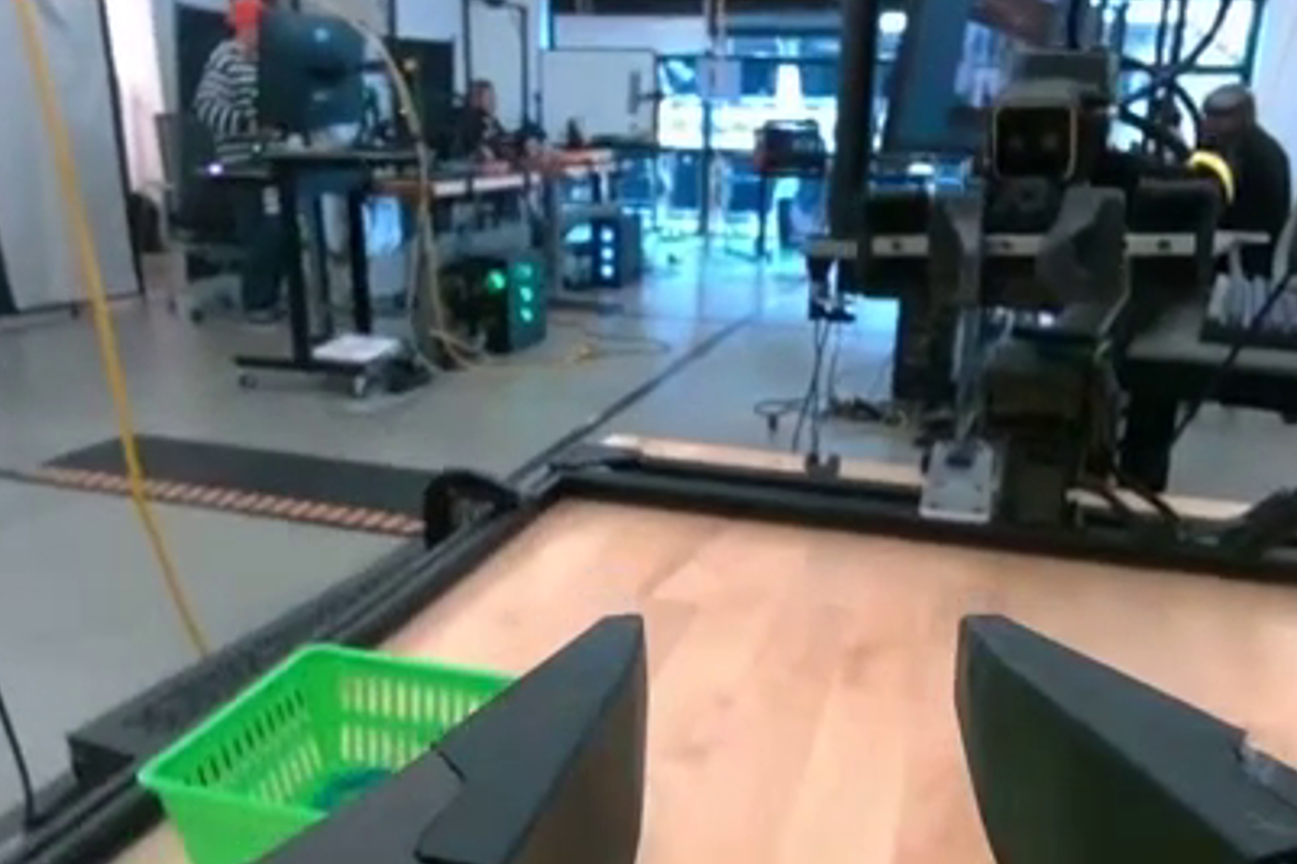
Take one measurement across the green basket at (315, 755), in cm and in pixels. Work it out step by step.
Physical size ≈ 11.9 cm
Opposite edges: (171, 821), (426, 661)
Size in the image = √((426 - 171)² + (821 - 661)²) = 301 px
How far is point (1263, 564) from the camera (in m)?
0.720
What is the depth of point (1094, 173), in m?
0.608
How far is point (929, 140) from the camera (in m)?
1.258
